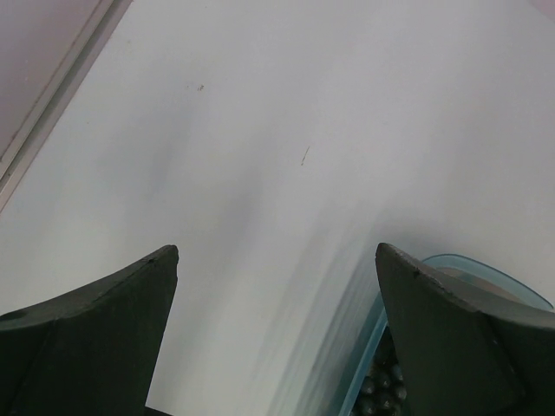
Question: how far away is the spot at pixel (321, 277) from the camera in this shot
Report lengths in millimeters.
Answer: 389 mm

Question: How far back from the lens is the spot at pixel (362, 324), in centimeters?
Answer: 39.7 cm

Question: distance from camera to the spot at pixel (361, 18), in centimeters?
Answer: 42.5 cm

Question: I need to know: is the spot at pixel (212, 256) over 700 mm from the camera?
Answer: no

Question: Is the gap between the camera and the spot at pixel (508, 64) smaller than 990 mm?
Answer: yes

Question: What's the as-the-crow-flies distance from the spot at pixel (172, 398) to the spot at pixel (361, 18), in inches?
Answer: 19.3 in

